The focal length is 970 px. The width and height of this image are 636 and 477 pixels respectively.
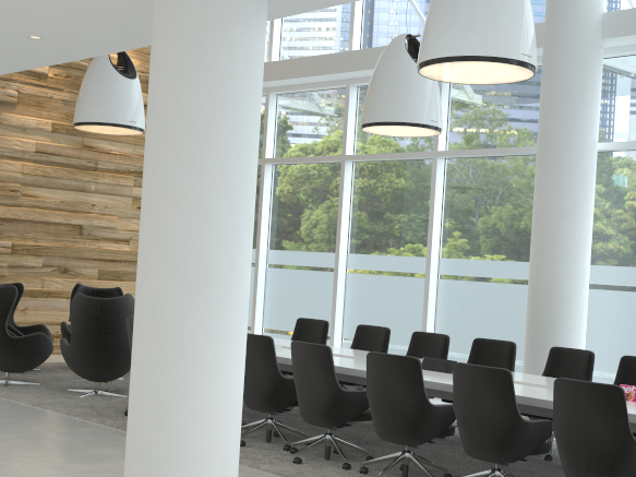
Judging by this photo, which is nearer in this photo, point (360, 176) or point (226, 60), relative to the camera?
point (226, 60)

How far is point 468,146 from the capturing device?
12726 mm

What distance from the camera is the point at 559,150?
1079 cm

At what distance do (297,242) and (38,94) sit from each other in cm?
444

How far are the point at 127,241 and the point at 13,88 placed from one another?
297cm

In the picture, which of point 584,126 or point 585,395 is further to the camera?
point 584,126

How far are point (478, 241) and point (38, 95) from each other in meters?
6.80

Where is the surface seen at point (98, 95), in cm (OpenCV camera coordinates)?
(-261, -170, 1144)

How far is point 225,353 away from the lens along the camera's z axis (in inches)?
210

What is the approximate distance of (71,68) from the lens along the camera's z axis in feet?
48.0

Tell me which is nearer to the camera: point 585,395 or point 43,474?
point 585,395

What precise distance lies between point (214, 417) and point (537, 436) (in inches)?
97.7

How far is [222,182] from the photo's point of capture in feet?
17.4

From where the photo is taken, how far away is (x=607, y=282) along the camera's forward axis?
37.0ft

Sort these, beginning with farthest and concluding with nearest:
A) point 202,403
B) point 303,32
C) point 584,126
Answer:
point 303,32, point 584,126, point 202,403

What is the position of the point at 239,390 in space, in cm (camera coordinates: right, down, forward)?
(-45, 86, 546)

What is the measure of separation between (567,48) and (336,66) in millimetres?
3754

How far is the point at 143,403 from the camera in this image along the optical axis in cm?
530

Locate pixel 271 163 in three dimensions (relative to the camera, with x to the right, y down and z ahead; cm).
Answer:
(-72, -115, 1485)

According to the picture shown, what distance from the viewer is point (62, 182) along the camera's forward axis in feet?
47.7

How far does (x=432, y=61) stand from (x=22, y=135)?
873 centimetres

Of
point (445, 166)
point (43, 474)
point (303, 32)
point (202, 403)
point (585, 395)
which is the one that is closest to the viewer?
point (202, 403)

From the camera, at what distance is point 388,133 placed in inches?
422
